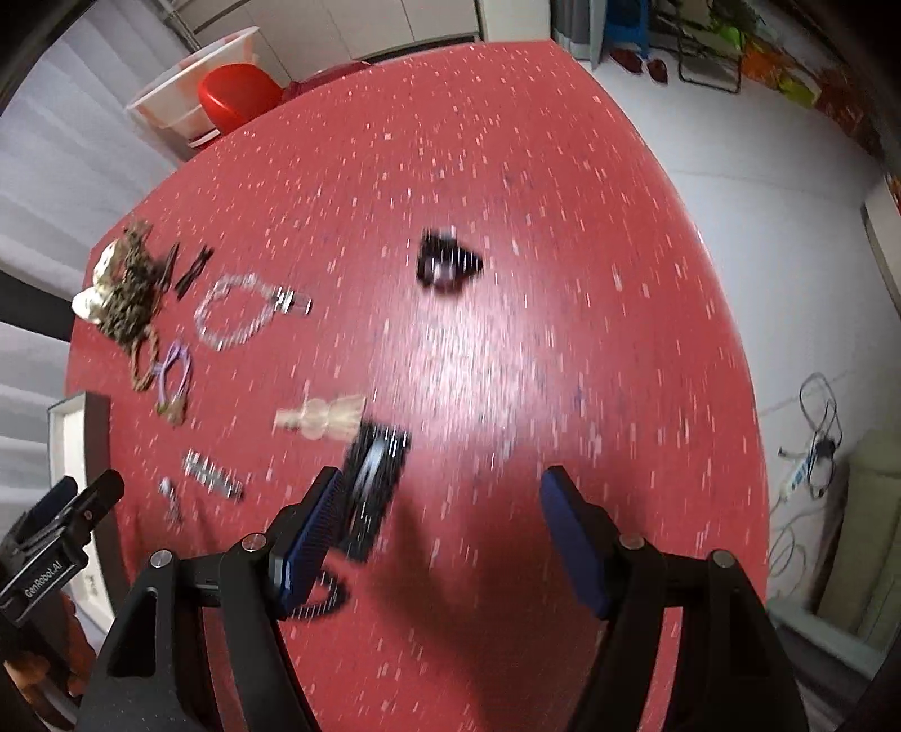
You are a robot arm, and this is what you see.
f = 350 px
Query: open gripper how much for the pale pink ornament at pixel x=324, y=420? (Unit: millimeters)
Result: 23 mm.
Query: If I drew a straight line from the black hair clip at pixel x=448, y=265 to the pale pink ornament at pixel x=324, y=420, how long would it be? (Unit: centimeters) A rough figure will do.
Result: 10 cm.
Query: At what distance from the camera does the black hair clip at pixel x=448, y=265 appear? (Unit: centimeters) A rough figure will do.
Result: 17 cm.
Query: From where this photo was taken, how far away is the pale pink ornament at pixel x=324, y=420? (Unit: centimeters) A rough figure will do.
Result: 18 cm.
